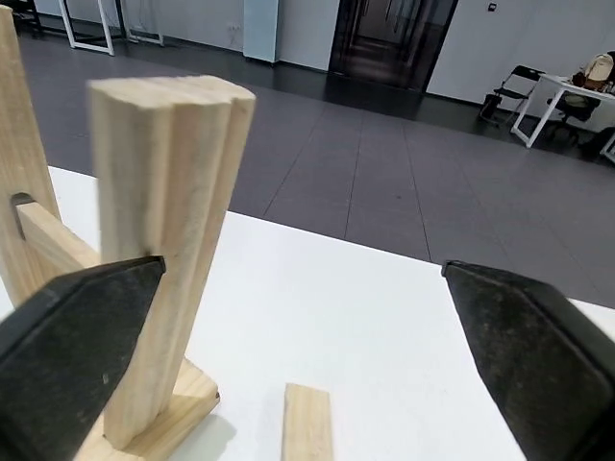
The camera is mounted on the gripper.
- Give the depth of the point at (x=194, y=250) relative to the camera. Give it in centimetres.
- Looks like 11.9 cm.
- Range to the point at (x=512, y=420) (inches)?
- Roughly 2.6 in.
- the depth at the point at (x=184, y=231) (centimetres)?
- 10.9 cm.
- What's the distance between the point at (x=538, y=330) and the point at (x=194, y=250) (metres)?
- Looks like 0.111 m.
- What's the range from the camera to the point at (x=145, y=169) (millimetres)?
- The depth is 87 mm.
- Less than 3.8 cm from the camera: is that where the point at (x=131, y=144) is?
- No
